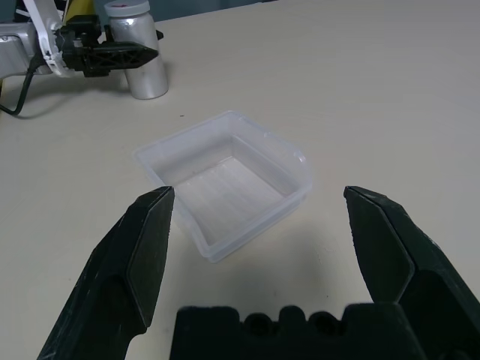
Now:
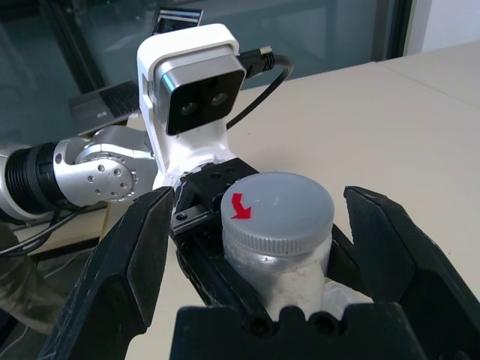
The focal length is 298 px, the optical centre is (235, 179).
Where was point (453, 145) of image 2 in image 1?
[317, 43]
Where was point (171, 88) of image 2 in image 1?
out of view
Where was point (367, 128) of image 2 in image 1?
[251, 40]
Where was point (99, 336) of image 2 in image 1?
on the gripper
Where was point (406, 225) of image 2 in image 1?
on the gripper
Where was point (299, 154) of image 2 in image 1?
[193, 61]
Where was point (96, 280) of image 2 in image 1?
on the gripper
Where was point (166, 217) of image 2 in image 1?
on the gripper
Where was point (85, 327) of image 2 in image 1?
on the gripper
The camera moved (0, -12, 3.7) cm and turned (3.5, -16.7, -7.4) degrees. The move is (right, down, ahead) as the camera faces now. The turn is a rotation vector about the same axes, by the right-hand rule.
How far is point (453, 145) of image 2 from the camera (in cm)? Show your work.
Same point in image 1: (317, 43)
Lens distortion: small
Corrected for the turn = (317, 43) rotated by (-3.5, 16.7, 7.4) degrees = (437, 66)
Shift in y = 66 - 145 = -79 px
Pixels from centre = 66 - 179 = -113 px
Depth = (focal length × move down - pixels from centre × move ahead) / shift = (298 × (-12) - (-113) × 3.7) / (-79) = (-3576 - (-418.1)) / (-79) = -3157.9 / (-79) = 40.0 cm
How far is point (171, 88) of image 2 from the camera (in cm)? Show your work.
Same point in image 1: out of view, so can't triangulate
Depth by eye ≈ 13.0 cm
